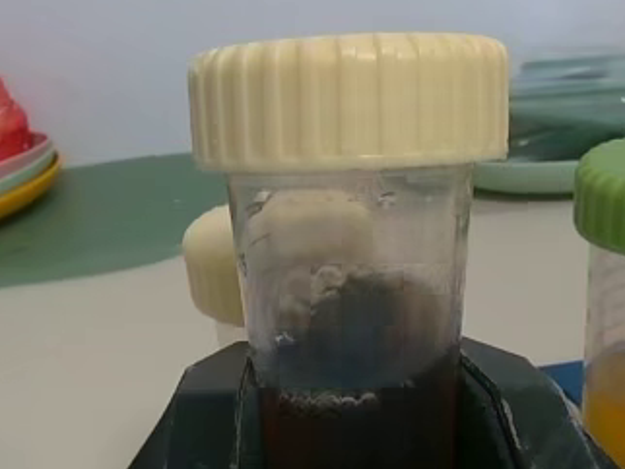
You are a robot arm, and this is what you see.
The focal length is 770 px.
[request] How far is the point at <354, 233> from where the picture was taken?
[reply] 0.075 metres
[request] Estimate the distance between the camera and the point at <459, 237>.
[reply] 0.080 metres
[request] What depth would a depth sensor at the camera report for the point at <274, 419>?
[reply] 0.081 metres
[request] How far does the camera sit from the point at <422, 181>?
[reply] 0.075 metres
